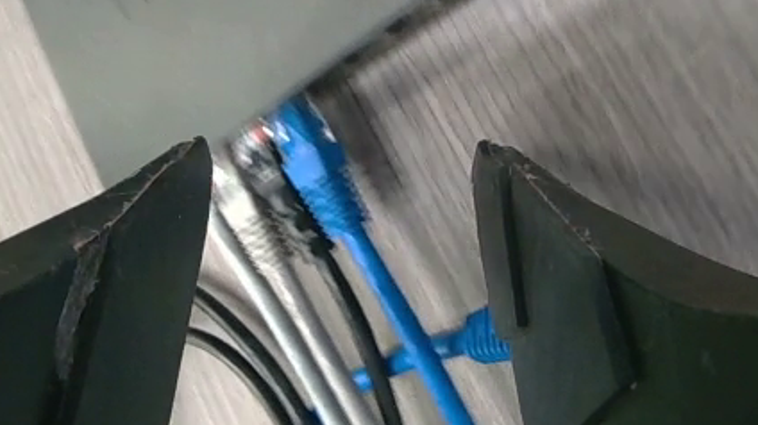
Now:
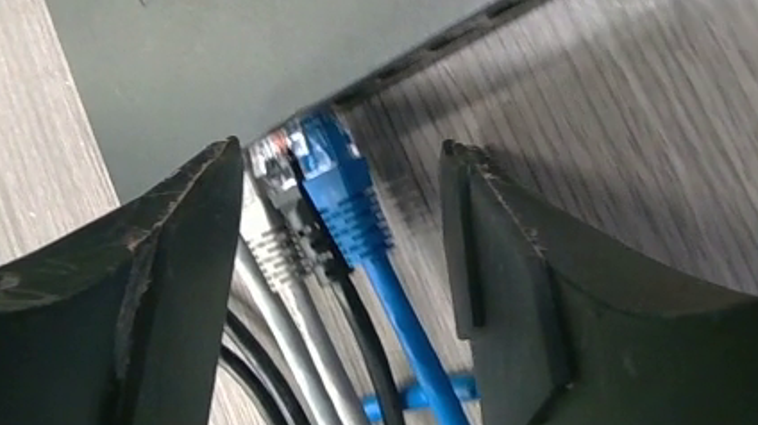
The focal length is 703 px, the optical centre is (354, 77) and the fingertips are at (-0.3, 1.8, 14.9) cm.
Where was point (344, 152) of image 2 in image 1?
[320, 137]
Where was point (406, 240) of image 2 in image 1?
[382, 215]
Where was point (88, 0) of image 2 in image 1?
[73, 19]
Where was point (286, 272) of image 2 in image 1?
[272, 254]
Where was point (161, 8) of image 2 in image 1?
[145, 19]
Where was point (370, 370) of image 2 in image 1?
[357, 341]
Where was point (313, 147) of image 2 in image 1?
[292, 134]
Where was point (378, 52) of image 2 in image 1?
[340, 39]
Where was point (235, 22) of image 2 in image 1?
[212, 26]
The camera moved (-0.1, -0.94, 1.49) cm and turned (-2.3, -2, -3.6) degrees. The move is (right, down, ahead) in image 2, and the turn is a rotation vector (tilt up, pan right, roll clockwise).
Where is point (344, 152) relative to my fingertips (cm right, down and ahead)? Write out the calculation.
Match in image 1: (320, 137)
Lens distortion: small
With the camera's turn undone = (320, 137) rotated by (2.3, 2, 3.6) degrees = (342, 107)
Disparity in y = 107 − 152 = -45 px
Pixels from centre = 107 − 77 = 30 px
Depth = (focal length × move down − pixels from centre × move ahead) / disparity = (703 × (-0.94) − 30 × 1.49) / (-45) = (-660.82 − 44.7) / (-45) = -705.52 / (-45) = 15.7 cm
Right of the camera = (x − centre x) × depth / focal length = (344 − 354) × 15.7 / 703 = -0.2 cm
Down from the camera = (y − centre y) × depth / focal length = (152 − 77) × 15.7 / 703 = 1.7 cm
From the fingertips = (right, down, depth) − fingertips = (-0.2, 1.7, 15.7) − (-0.3, 1.8, 14.9) = (0.1, -0.1, 0.8) cm
Between the fingers? maybe
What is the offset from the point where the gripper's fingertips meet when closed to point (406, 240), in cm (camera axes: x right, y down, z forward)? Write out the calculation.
Match in image 1: (382, 215)
Lens distortion: small
With the camera's turn undone = (382, 215) rotated by (2.3, 2, 3.6) degrees = (399, 188)
Disparity in y = 188 − 240 = -52 px
Pixels from centre = 188 − 77 = 111 px
Depth = (focal length × move down − pixels from centre × move ahead) / disparity = (703 × (-0.94) − 111 × 1.49) / (-52) = (-660.82 − 165.39) / (-52) = -826.21 / (-52) = 15.9 cm
Right of the camera = (x − centre x) × depth / focal length = (406 − 354) × 15.9 / 703 = 1.2 cm
Down from the camera = (y − centre y) × depth / focal length = (240 − 77) × 15.9 / 703 = 3.7 cm
From the fingertips = (right, down, depth) − fingertips = (1.2, 3.7, 15.9) − (-0.3, 1.8, 14.9) = (1.5, 1.9, 1.0) cm
Between the fingers? no
